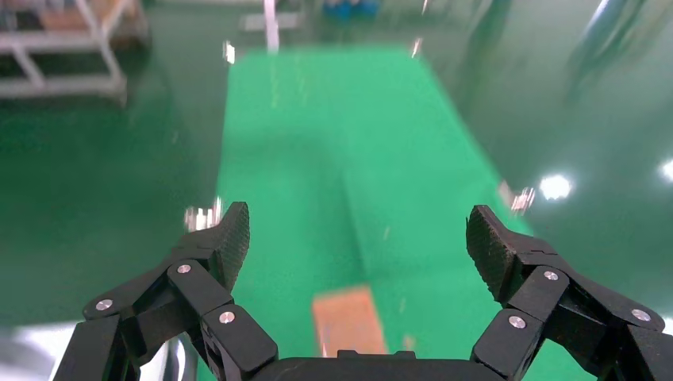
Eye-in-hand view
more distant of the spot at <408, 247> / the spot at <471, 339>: the spot at <408, 247>
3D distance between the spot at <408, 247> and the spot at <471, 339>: 18.9 centimeters
